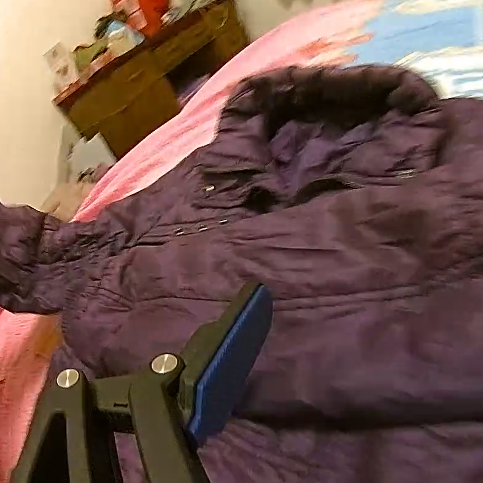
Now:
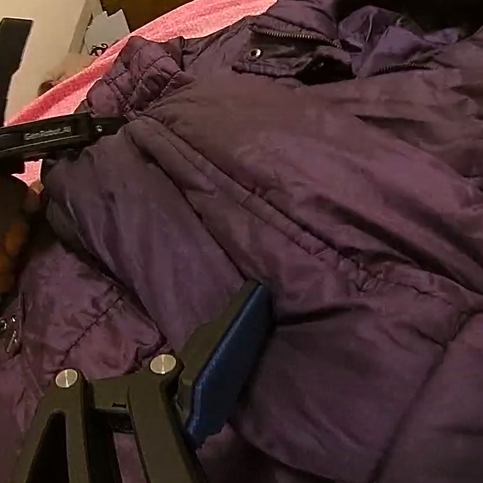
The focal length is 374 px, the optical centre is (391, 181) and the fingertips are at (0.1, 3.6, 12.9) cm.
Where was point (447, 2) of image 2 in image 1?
[352, 102]
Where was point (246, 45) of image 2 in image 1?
[199, 183]
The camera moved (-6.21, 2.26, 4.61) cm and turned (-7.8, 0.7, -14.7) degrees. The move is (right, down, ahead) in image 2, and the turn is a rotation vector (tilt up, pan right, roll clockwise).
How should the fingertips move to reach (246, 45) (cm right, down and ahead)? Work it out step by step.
Match in image 1: (199, 183)
Lens distortion: too large to triangulate
Estimated depth: about 27.2 cm
Right of the camera: about -11.8 cm
Down from the camera: about -11.1 cm
Offset = (right, down, depth) - fingertips = (-11.8, -11.1, 27.2) - (0.1, 3.6, 12.9) = (-11.9, -14.7, 14.3) cm
Would the fingertips close on that exact spot? no
